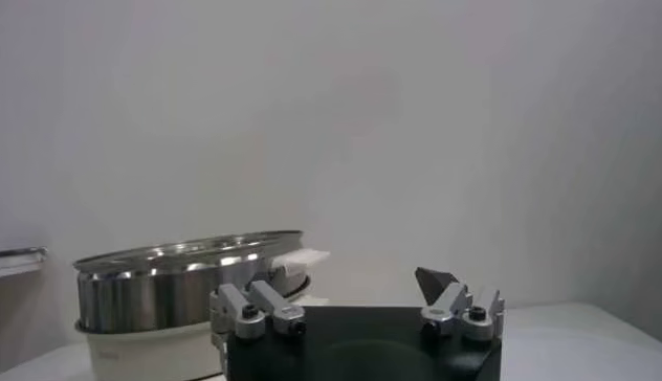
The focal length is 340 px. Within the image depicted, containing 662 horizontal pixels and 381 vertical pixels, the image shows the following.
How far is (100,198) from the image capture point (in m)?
0.877

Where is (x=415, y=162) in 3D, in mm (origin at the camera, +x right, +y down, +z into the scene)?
(175, -58, 711)

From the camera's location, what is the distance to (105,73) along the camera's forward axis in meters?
0.879

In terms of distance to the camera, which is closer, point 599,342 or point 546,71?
point 599,342

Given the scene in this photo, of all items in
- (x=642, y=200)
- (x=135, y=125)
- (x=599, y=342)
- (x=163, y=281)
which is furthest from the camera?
(x=135, y=125)

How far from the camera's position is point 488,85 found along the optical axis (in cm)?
69.2

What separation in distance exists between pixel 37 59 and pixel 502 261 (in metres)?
1.260

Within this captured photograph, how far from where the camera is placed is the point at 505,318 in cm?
62.3

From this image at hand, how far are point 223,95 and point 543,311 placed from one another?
0.805 metres

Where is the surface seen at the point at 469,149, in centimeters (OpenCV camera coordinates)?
(28.2, -8.4, 69.2)

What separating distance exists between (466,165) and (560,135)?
192 mm

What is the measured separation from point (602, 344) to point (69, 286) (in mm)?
1147

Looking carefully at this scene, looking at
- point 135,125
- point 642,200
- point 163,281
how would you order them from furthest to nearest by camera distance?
point 135,125 → point 642,200 → point 163,281

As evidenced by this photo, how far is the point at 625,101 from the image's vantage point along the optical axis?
0.643 meters

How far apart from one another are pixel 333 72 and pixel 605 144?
564 mm

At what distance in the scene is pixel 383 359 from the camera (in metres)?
0.130

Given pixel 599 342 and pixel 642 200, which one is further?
pixel 642 200

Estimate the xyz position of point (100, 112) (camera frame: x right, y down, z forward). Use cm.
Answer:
(-59.2, -20.0, 88.1)

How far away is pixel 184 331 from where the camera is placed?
349mm

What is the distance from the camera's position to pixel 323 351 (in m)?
0.135

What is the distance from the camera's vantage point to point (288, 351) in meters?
0.135

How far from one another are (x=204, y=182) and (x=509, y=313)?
2.323ft

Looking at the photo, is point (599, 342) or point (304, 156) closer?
point (599, 342)
